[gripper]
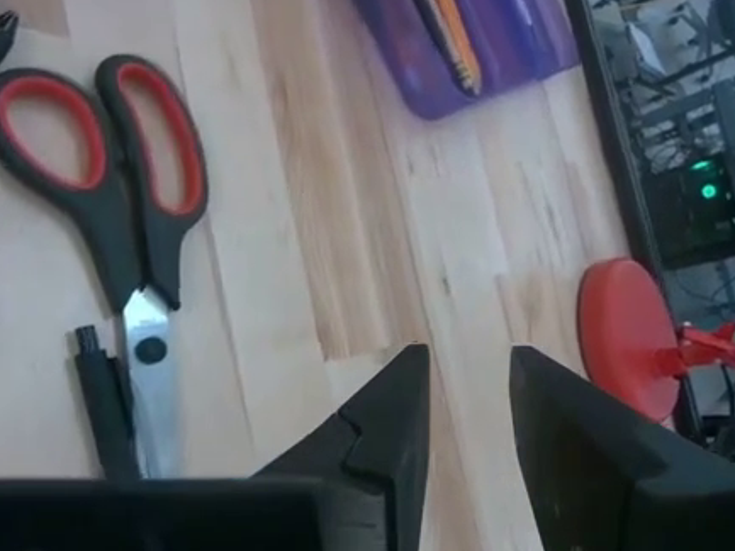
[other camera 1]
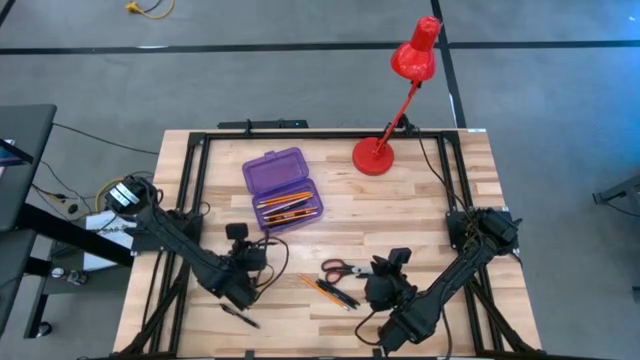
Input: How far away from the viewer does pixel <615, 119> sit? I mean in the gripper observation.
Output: Approx. 54.7 centimeters
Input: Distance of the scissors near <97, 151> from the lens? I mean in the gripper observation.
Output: Approx. 21.5 centimeters
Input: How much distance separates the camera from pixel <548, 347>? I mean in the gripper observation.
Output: Approx. 40.1 centimeters
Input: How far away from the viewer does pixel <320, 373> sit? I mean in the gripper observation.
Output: Approx. 26.5 centimeters
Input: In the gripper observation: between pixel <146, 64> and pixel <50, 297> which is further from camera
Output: Pixel <146, 64>
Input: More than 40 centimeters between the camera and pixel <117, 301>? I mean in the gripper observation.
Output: No
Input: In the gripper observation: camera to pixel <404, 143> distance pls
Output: Approx. 34.3 centimeters
